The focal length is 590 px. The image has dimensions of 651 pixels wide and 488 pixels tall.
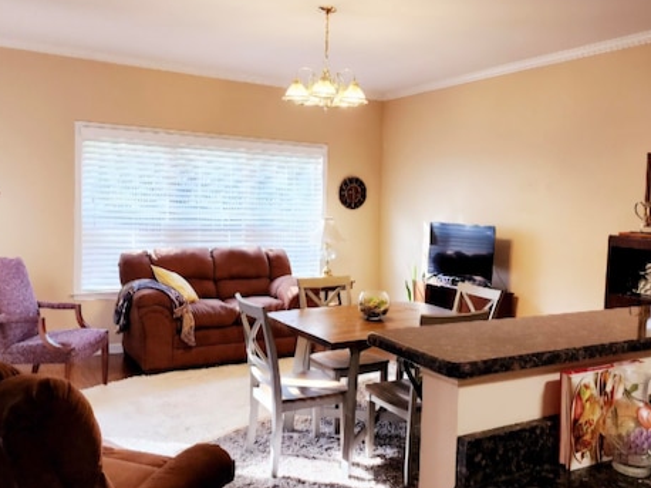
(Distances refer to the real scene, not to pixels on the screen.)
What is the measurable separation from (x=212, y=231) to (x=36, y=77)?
2072mm

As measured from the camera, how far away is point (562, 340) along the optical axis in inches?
44.6

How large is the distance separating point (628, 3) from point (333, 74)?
297cm

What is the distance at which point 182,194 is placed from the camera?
593 centimetres

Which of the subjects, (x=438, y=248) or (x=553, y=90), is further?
(x=438, y=248)

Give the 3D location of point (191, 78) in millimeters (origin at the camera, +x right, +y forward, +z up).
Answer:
(-1317, 5844, 1628)

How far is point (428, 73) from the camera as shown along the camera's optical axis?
563cm

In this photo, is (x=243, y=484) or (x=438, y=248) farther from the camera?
(x=438, y=248)

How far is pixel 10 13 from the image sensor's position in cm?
435

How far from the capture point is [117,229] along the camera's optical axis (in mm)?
5680

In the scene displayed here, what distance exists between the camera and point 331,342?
2970mm

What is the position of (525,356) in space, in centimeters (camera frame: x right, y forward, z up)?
(36, 103, -20)

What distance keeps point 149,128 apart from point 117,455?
4.05 metres

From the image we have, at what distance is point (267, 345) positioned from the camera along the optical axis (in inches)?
115

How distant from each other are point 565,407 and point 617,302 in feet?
10.4

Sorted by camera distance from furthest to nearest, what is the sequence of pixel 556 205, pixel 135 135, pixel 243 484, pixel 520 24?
1. pixel 135 135
2. pixel 556 205
3. pixel 520 24
4. pixel 243 484

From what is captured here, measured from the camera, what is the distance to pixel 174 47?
5.07m

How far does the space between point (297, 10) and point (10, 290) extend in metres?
2.89

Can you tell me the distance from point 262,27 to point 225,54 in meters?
1.03

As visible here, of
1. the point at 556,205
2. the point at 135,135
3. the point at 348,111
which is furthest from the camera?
the point at 348,111

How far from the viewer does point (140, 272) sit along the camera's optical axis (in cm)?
532

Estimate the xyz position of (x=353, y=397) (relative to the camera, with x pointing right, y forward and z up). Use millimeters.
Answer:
(149, 3094, -807)

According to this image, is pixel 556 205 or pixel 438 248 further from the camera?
pixel 438 248
